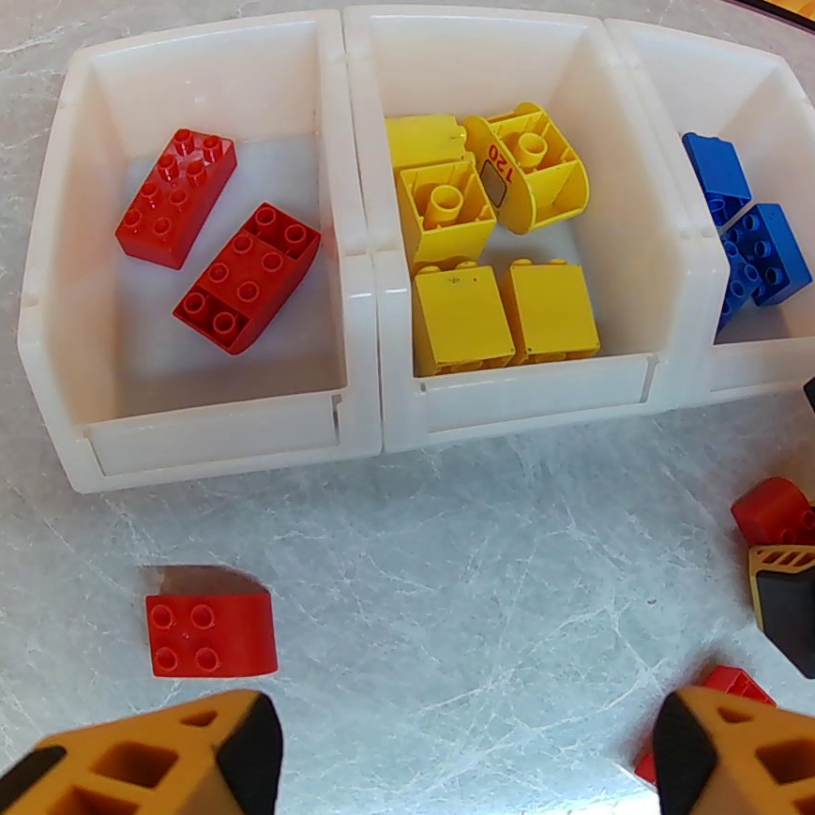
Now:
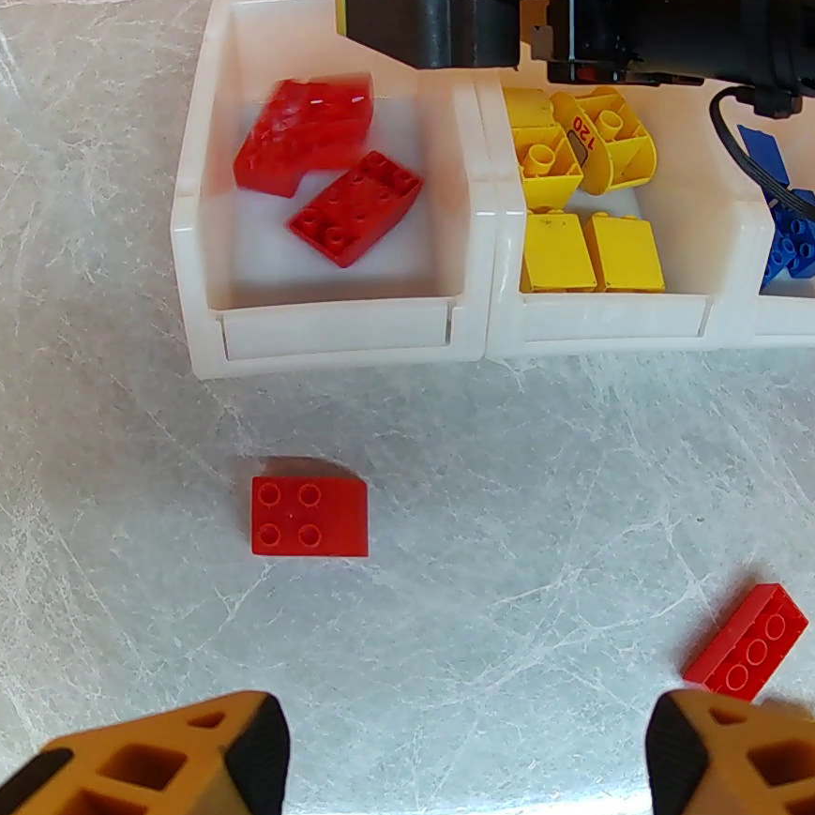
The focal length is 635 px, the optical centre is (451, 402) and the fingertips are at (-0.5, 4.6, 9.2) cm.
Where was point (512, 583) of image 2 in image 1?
[436, 689]
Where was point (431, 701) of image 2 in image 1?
[359, 810]
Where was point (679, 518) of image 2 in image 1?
[626, 602]
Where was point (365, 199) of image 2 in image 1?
[253, 271]
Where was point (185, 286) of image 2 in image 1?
[44, 405]
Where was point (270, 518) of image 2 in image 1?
[166, 641]
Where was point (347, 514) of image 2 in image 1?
[245, 633]
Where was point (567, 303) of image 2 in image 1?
[477, 383]
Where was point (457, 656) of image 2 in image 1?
[381, 765]
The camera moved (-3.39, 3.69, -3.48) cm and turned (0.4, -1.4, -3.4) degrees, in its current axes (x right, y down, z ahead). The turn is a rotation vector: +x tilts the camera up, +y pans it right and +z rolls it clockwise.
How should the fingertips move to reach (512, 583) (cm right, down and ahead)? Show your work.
Same point in image 1: (436, 689)
Lens distortion: too large to triangulate
Depth ≈ 26.8 cm
Right of the camera ≈ 2.7 cm
Down from the camera ≈ 7.9 cm
From the fingertips = (right, down, depth) - fingertips = (2.7, 7.9, 26.8) - (-0.5, 4.6, 9.2) = (3.2, 3.3, 17.6) cm
Between the fingers? no
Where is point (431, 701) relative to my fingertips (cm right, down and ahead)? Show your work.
Same point in image 1: (359, 810)
Lens distortion: too large to triangulate
Depth ≈ 24.8 cm
Right of the camera ≈ -0.9 cm
Down from the camera ≈ 12.8 cm
From the fingertips = (right, down, depth) - fingertips = (-0.9, 12.8, 24.8) - (-0.5, 4.6, 9.2) = (-0.4, 8.2, 15.6) cm
Between the fingers? no
